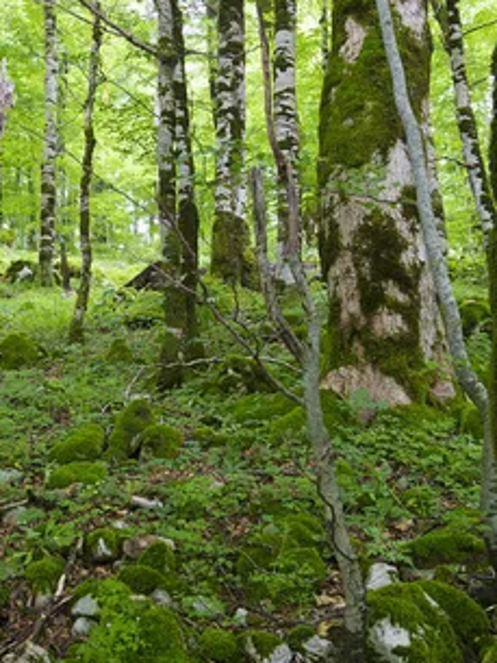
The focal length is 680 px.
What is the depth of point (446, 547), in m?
3.309
